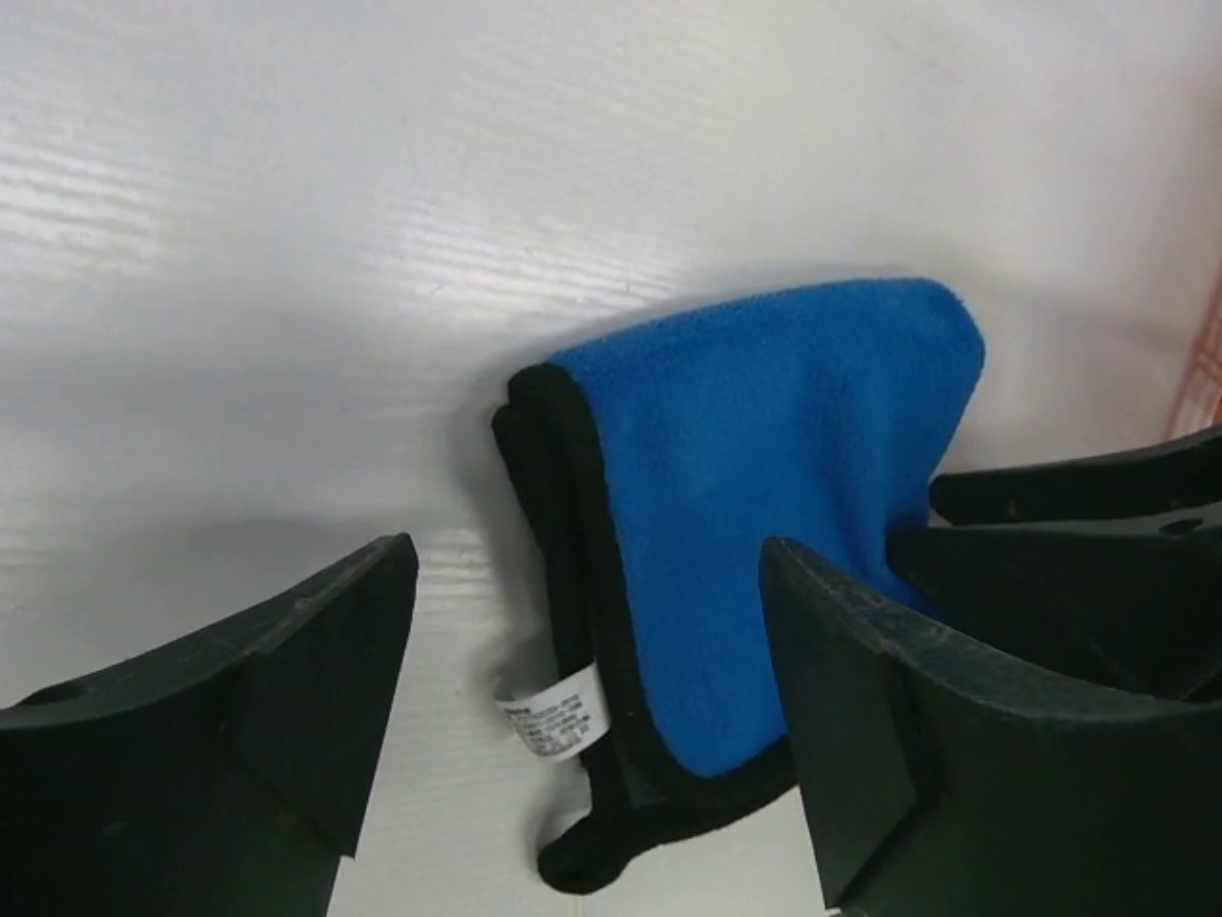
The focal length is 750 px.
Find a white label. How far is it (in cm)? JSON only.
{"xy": [558, 721], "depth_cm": 19.0}
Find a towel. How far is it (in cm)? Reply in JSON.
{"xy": [676, 440], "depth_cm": 18.8}
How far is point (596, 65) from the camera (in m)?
0.181
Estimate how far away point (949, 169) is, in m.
0.253
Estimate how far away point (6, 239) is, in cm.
13.0
